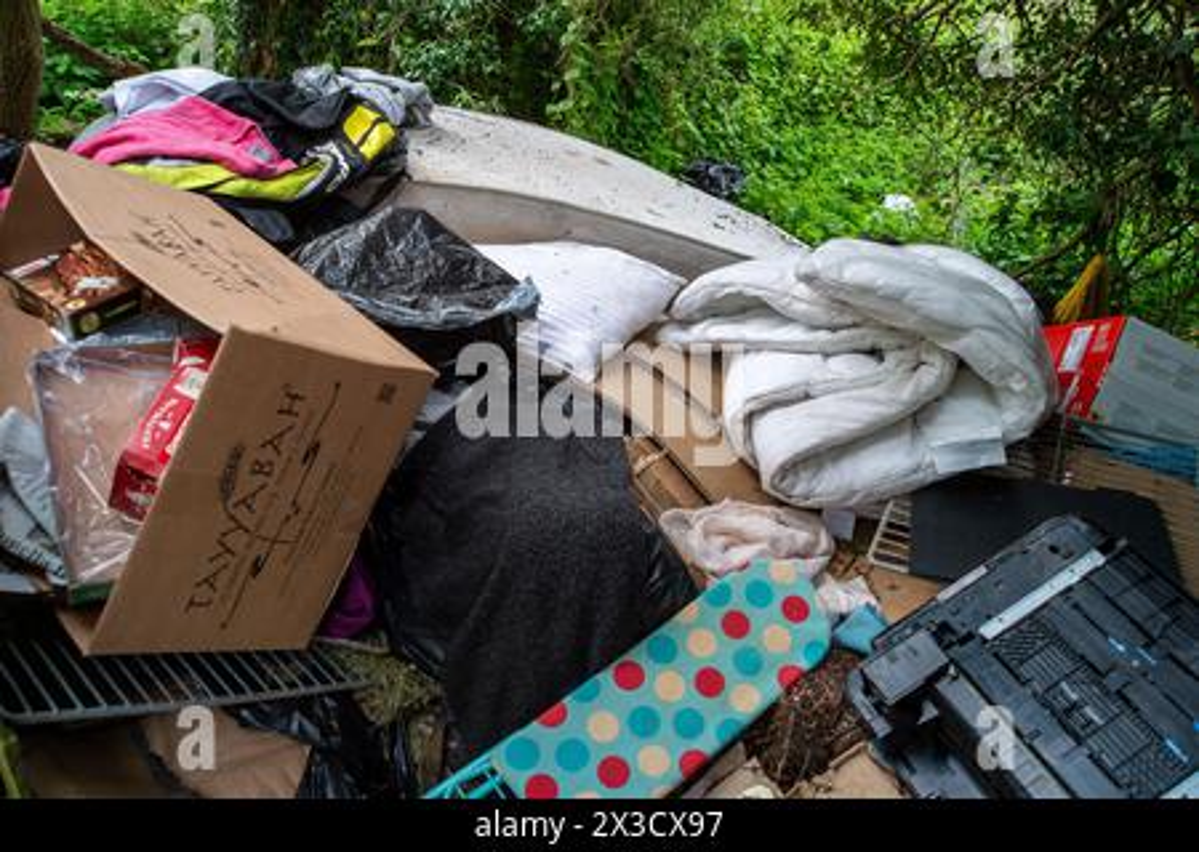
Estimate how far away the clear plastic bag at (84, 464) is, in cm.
140.6
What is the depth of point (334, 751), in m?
1.529
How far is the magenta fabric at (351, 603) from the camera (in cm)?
166.4
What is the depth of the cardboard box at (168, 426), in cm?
134.4
